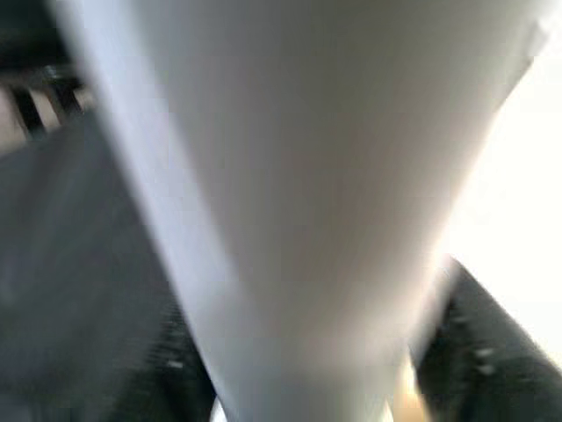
Q1. From the camera, how far is the surface at <446, 381>, in centimeters? A rough figure will do.
A1. about 7 centimeters

Q2. From the camera, how far is the surface at <472, 292>, in centimeters? A rough figure will do.
A2. about 7 centimeters

Q3. From the camera, how far is the surface at <540, 214>, in centimeters? A rough figure will do.
A3. about 22 centimeters

Q4. From the camera, how far is the surface at <320, 256>, in centimeters? A rough figure will do.
A4. about 5 centimeters

Q5. From the camera, how far is the surface at <514, 377>, in centimeters? A rough figure will do.
A5. about 6 centimeters

Q6. From the camera, how far is the surface at <234, 105>, in centimeters? A rough figure will do.
A6. about 4 centimeters

